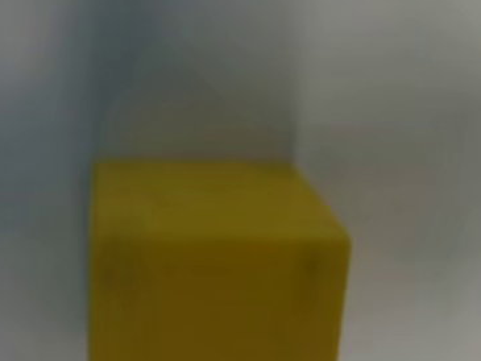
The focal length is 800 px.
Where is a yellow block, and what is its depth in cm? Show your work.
Location: (222, 257)
Endpoints: (91, 313), (340, 316)
Span in pixels = sqrt((340 - 91)**2 + (316 - 313)**2) = 249 px
Actual span ~ 4.1 cm
Depth = focal length * actual span / span in pixels = 800 * 4.1 / 249 = 13.2 cm
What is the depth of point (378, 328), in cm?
18.2
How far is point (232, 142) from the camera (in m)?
0.168
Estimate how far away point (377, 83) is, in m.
0.166
